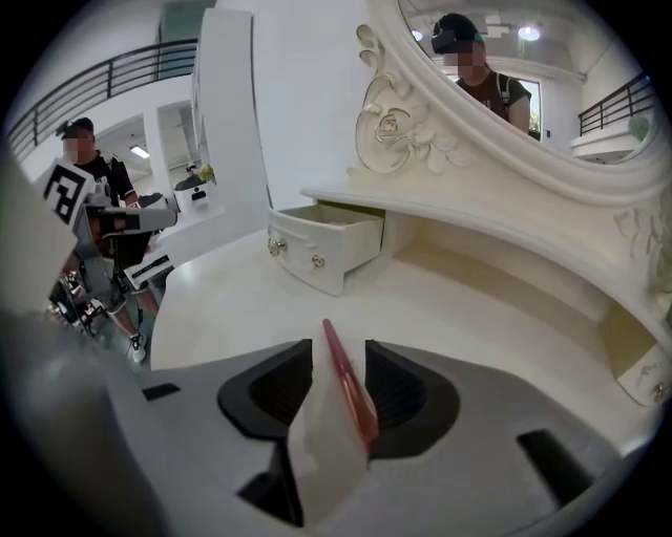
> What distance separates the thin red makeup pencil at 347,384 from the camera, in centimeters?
9.1 centimeters
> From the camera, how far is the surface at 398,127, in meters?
0.185 meters
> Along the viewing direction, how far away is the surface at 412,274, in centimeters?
19.0 centimeters
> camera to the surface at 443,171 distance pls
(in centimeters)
19.1 centimeters
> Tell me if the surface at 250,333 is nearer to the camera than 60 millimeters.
nope
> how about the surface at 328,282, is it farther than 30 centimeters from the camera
nope
